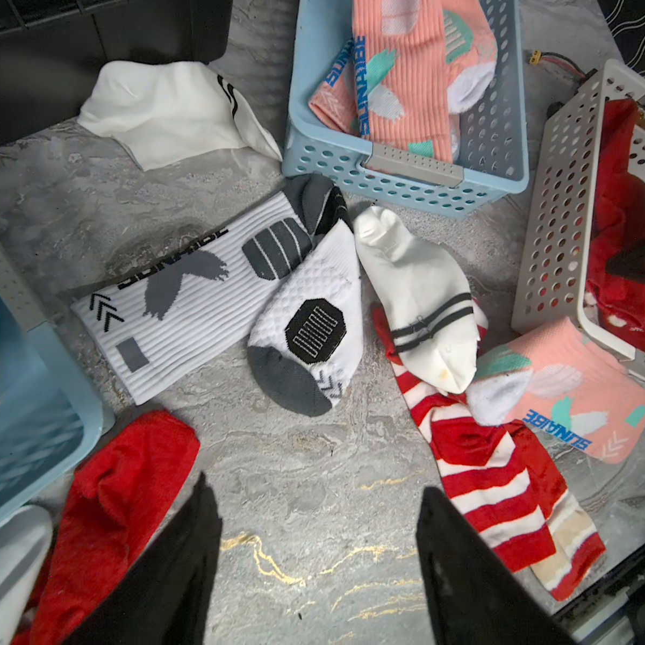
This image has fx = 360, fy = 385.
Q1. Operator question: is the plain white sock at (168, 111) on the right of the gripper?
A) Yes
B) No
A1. B) No

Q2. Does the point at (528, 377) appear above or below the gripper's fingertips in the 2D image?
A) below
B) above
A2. B) above

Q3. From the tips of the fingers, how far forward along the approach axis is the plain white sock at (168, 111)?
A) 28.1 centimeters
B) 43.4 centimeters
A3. A) 28.1 centimeters

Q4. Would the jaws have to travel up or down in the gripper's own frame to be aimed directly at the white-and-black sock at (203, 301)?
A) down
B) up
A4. A) down

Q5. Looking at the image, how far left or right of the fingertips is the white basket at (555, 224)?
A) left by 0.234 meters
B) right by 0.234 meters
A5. B) right by 0.234 meters

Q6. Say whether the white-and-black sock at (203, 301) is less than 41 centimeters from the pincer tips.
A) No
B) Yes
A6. B) Yes

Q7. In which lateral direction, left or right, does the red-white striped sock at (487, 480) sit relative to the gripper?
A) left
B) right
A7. B) right

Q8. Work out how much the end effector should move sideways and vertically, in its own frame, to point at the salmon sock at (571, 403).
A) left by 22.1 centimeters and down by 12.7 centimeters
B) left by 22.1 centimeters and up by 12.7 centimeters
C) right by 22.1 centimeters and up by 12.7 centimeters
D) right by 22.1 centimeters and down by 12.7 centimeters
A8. D) right by 22.1 centimeters and down by 12.7 centimeters

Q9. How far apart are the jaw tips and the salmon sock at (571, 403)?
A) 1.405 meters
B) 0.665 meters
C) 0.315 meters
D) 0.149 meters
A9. C) 0.315 meters

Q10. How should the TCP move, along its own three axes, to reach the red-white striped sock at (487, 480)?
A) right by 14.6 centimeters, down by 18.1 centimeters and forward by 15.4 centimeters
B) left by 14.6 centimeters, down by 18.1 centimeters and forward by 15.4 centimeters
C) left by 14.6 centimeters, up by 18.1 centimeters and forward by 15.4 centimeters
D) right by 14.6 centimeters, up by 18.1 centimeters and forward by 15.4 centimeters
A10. A) right by 14.6 centimeters, down by 18.1 centimeters and forward by 15.4 centimeters

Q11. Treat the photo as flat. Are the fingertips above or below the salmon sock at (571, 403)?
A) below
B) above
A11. A) below

